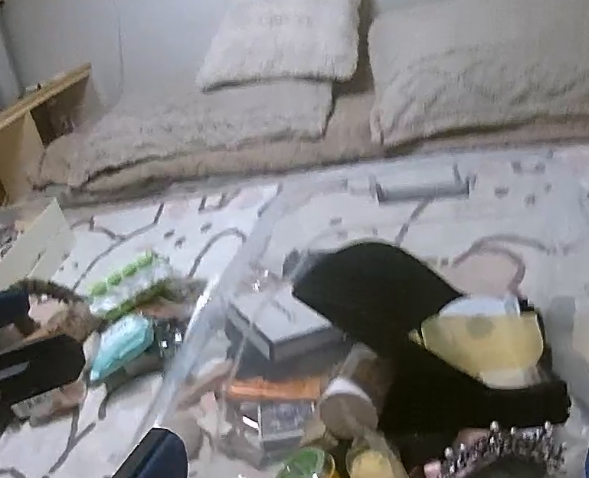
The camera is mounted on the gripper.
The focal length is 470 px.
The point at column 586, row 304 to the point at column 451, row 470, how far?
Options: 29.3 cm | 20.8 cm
29.3 cm
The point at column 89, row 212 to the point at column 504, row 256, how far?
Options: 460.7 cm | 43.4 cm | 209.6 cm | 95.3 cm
95.3 cm
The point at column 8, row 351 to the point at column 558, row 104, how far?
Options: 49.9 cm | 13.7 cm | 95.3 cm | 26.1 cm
95.3 cm
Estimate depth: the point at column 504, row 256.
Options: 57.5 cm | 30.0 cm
57.5 cm
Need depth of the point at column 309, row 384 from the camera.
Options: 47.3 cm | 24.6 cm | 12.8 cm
47.3 cm
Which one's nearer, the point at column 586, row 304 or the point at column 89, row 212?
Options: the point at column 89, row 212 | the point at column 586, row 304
the point at column 586, row 304
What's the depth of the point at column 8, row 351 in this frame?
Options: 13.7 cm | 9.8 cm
13.7 cm
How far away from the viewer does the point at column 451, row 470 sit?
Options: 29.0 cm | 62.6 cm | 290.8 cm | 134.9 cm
29.0 cm
